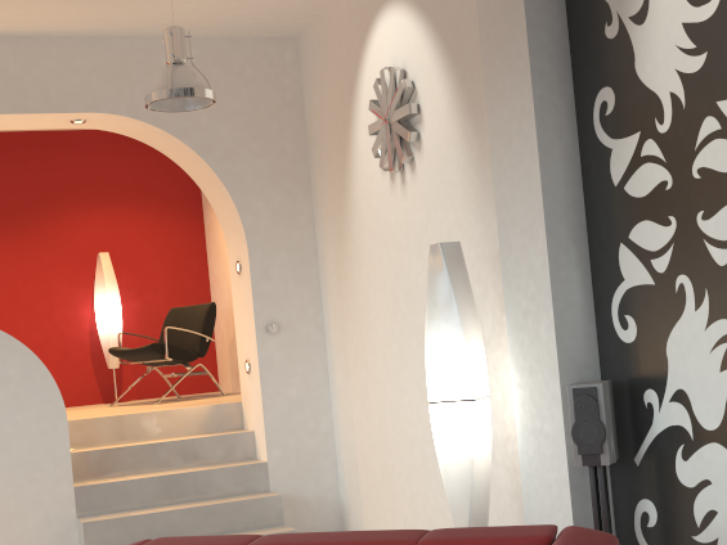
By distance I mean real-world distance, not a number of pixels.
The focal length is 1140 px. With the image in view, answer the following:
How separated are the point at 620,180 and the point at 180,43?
2608 millimetres

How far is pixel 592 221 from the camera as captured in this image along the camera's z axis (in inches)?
190

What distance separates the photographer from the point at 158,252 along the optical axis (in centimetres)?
1054

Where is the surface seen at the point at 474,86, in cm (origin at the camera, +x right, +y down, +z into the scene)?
(54, -91, 571)

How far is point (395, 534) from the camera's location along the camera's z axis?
3656 millimetres

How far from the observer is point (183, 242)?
10637mm

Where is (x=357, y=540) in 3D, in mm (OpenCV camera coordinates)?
(-21, 860, 3620)

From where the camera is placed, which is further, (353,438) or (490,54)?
(353,438)

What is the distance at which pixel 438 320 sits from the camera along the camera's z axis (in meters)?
5.22

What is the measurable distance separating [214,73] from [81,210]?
3083 mm

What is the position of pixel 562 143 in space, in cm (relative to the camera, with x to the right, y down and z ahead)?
(84, -54, 486)

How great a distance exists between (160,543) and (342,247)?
381 cm

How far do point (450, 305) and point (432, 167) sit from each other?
47.8 inches

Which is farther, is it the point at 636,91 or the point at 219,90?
the point at 219,90

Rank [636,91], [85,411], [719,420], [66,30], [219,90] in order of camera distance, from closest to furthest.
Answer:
[719,420] → [636,91] → [66,30] → [219,90] → [85,411]

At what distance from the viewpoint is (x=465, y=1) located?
5.74 m

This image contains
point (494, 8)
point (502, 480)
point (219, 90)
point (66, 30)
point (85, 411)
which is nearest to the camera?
point (494, 8)

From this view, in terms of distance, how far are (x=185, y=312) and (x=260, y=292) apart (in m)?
2.18

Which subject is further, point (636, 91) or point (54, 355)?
point (54, 355)

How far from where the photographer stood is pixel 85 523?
6928 millimetres

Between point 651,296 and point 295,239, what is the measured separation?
376cm

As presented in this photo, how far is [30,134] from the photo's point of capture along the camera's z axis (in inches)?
402

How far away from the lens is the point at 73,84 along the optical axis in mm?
7400
